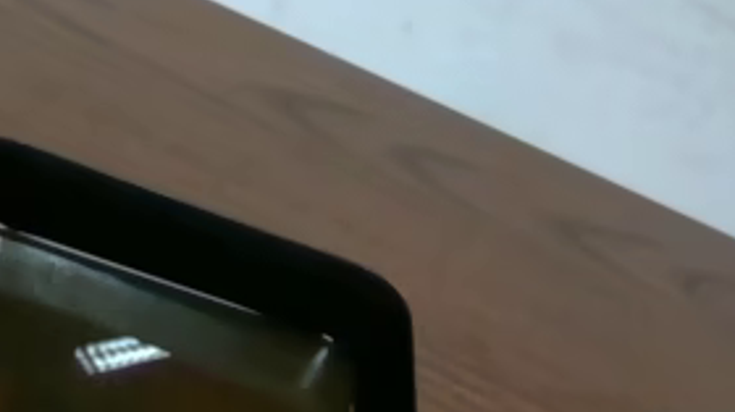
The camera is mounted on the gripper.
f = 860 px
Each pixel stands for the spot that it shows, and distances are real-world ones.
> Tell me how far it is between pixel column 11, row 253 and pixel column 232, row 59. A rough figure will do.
Approx. 10 inches.
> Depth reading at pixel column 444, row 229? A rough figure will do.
Approx. 19 inches.
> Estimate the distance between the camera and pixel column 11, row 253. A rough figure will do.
Approx. 13 inches.
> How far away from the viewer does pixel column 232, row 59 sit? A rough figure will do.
Approx. 21 inches.
